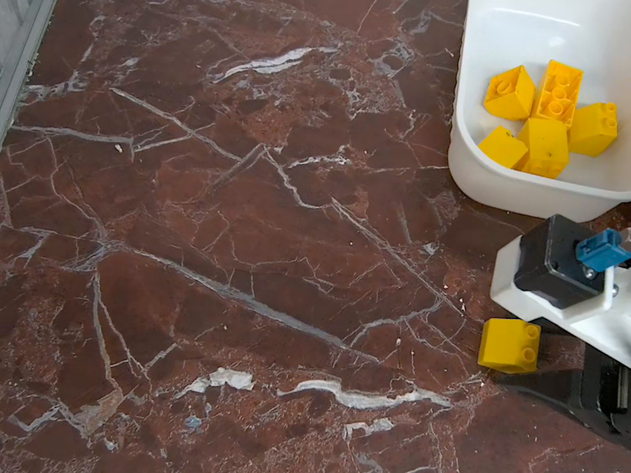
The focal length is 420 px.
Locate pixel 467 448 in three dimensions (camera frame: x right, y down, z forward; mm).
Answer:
(109, 142, 284)

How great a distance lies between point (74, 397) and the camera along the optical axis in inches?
11.99

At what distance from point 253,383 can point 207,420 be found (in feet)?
0.127

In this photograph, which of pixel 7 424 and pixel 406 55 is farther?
pixel 406 55

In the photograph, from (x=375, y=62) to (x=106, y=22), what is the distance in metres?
0.267

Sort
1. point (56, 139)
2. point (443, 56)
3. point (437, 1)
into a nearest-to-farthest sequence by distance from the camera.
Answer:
point (56, 139)
point (443, 56)
point (437, 1)

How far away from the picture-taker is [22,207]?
1.196 ft

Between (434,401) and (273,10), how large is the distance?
0.383m

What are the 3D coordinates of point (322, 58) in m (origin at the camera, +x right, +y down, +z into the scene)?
(0.009, -0.160, 0.426)

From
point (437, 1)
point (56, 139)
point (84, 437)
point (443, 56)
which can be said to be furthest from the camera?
point (437, 1)

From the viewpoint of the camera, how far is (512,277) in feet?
0.654

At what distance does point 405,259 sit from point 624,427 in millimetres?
181

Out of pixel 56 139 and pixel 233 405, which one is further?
pixel 56 139

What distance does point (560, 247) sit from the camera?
190mm

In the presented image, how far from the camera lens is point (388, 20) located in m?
0.445

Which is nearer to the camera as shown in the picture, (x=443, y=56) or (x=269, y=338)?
(x=269, y=338)

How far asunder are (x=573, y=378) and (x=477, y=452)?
0.094 meters

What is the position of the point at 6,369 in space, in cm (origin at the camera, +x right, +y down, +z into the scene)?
(-22.0, 9.1, 31.3)

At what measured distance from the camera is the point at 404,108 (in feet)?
1.317

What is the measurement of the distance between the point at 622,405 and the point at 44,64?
52.0 centimetres

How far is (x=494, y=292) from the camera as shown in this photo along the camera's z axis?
20.9 cm

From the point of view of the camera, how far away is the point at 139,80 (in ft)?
1.367

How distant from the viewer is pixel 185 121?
0.397 metres
